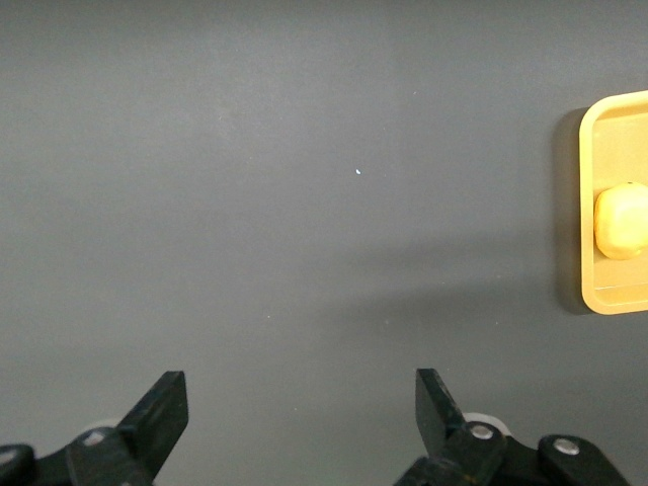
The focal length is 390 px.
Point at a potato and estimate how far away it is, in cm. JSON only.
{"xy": [623, 222], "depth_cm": 44.0}
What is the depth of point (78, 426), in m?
0.57
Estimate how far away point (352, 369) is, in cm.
53.9
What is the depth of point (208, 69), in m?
0.46
